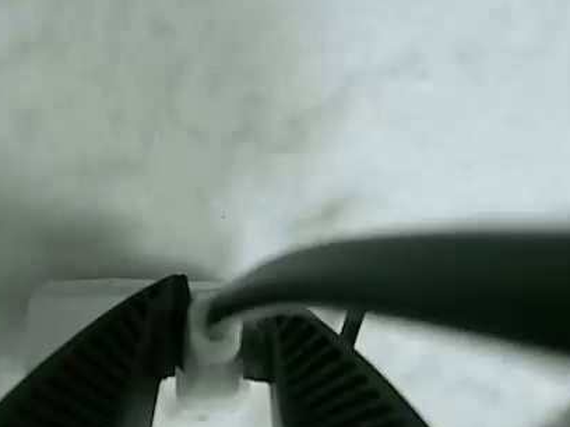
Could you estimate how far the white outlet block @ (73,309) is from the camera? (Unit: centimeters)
13.7 centimeters
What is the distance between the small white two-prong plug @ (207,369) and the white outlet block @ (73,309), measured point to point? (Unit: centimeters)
4.0 centimeters
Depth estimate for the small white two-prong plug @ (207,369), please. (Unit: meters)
0.116 meters
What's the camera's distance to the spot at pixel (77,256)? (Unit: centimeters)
14.5 centimeters
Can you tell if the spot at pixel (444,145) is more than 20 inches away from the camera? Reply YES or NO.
NO
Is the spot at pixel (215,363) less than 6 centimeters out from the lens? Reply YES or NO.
NO
